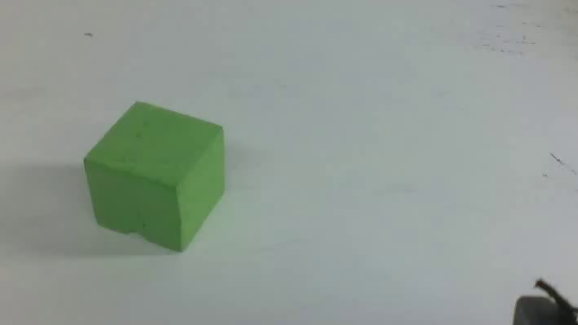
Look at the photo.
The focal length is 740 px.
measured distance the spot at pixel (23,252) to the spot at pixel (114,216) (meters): 0.033
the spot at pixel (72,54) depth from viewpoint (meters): 0.357
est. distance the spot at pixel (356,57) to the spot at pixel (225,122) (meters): 0.082
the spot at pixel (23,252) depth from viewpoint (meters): 0.272
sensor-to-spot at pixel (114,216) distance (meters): 0.275
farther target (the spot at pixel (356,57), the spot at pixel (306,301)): spot at pixel (356,57)
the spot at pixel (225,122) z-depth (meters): 0.328
